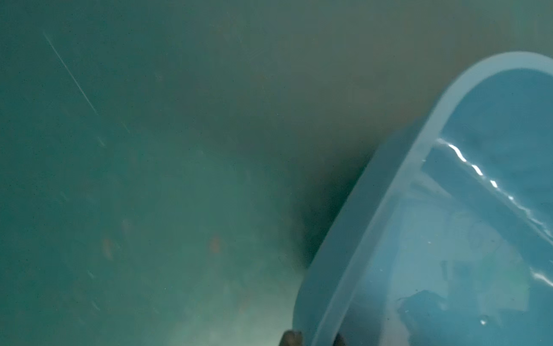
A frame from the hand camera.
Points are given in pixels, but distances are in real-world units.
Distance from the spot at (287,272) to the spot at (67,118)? 0.158 m
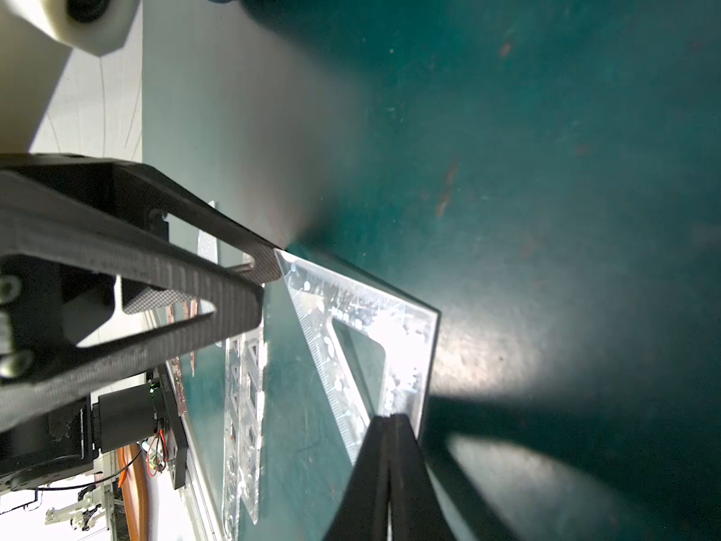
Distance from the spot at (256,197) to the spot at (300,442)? 0.127 m
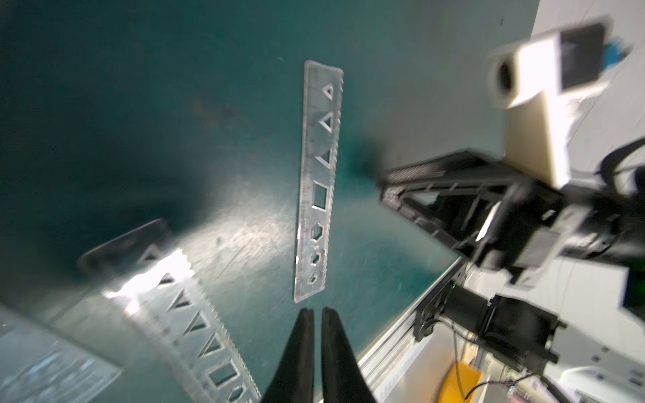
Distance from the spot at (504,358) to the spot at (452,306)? 0.087 m
